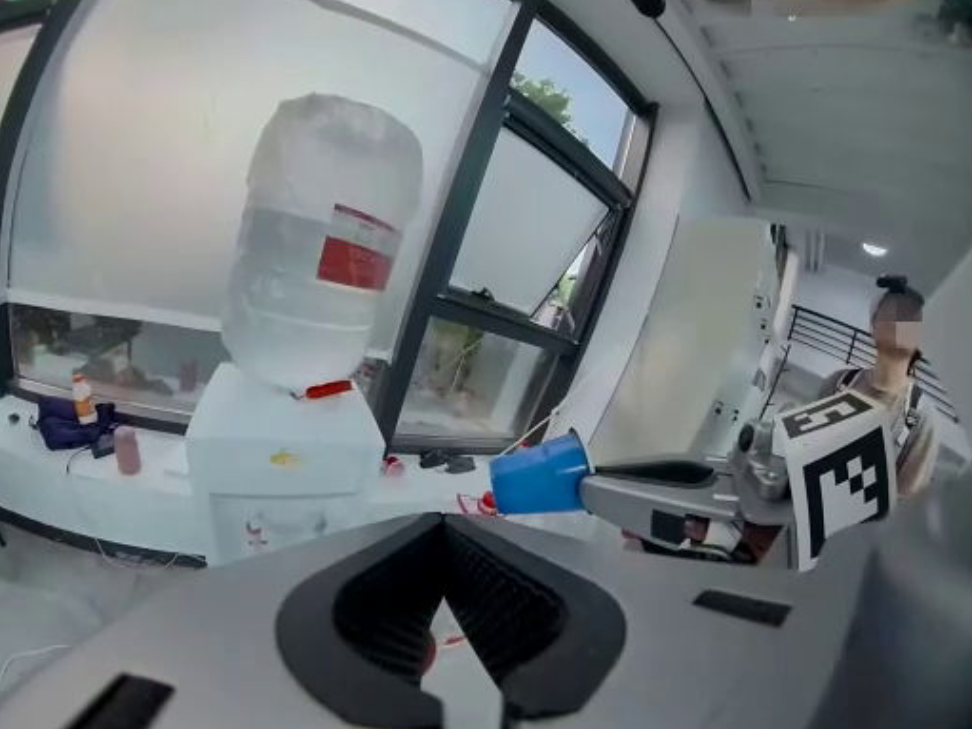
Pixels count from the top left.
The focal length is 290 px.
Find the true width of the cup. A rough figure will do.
5 centimetres
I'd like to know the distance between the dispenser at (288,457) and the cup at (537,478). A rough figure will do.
34 centimetres
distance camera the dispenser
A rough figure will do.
37 centimetres
